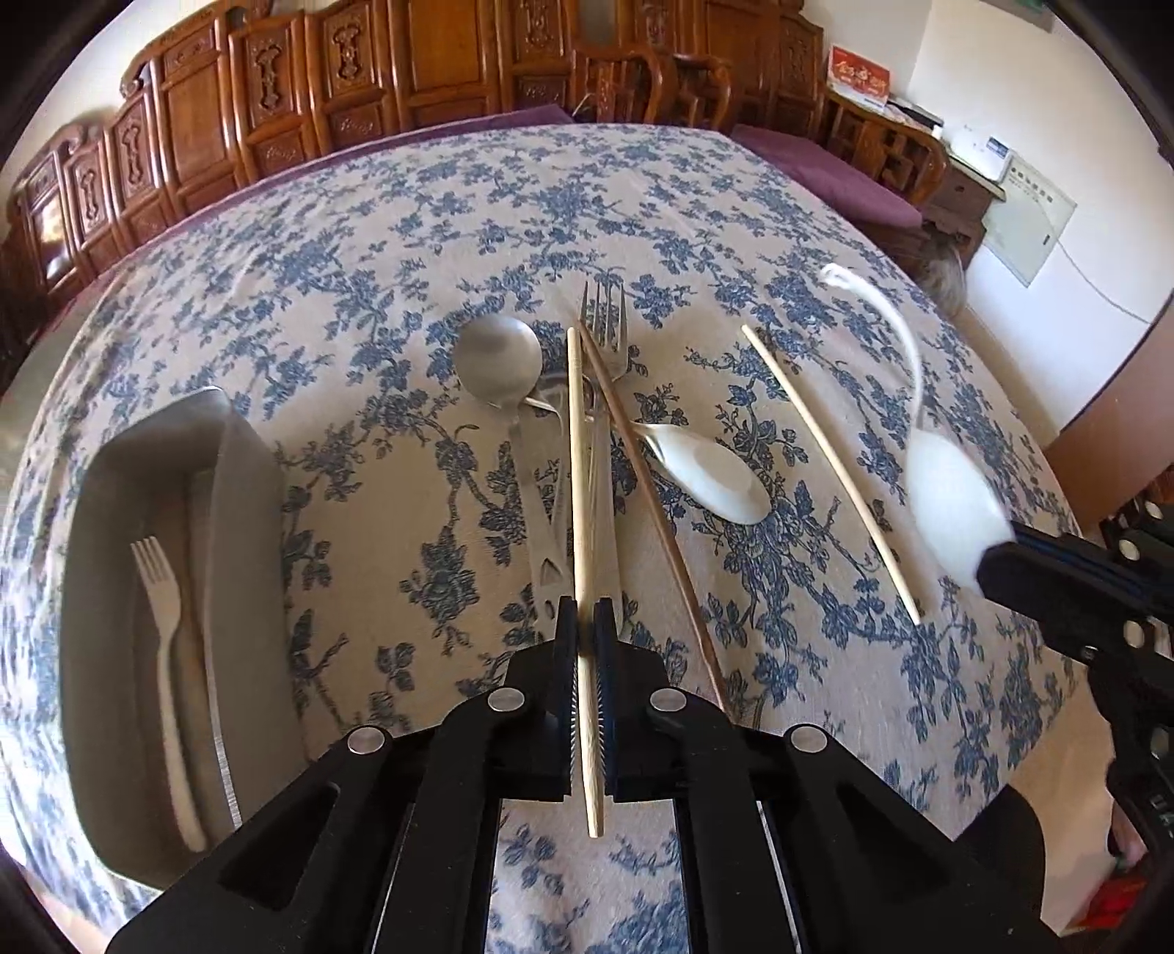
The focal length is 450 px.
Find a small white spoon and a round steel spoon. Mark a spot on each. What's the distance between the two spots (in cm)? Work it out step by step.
Small white spoon: at (712, 474), depth ≈ 18.3 cm
Round steel spoon: at (497, 360), depth ≈ 20.6 cm
Difference across the image ≈ 11.0 cm
Depth difference = 20.6 − 18.3 = 2.3 cm
Distance = √(difference across the image² + depth difference²) = √(11.0² + 2.3²) = 11.2 cm
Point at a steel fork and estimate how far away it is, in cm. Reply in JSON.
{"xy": [604, 323], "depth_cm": 24.8}
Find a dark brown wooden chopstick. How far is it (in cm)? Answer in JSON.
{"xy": [646, 485], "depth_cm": 19.3}
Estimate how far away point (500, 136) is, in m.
0.440
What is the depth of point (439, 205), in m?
0.326
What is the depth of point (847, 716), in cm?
15.0
